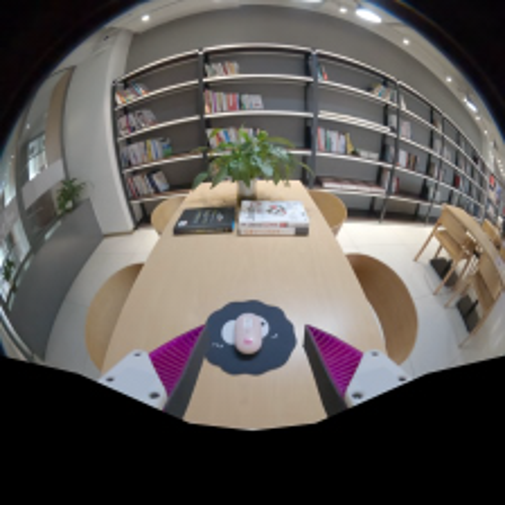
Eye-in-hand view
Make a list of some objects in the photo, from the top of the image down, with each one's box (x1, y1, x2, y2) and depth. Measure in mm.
- green potted plant: [192, 126, 311, 201]; 720 mm
- wooden table: [104, 183, 386, 428]; 561 mm
- wooden chair: [309, 189, 347, 234]; 1092 mm
- wooden chair: [151, 196, 185, 234]; 1074 mm
- white book: [239, 201, 309, 228]; 772 mm
- black book: [174, 207, 234, 234]; 795 mm
- wooden chair: [347, 255, 417, 365]; 597 mm
- wooden chair: [86, 264, 142, 372]; 531 mm
- black mouse pad: [205, 300, 295, 374]; 428 mm
- pink computer mouse: [234, 313, 262, 354]; 403 mm

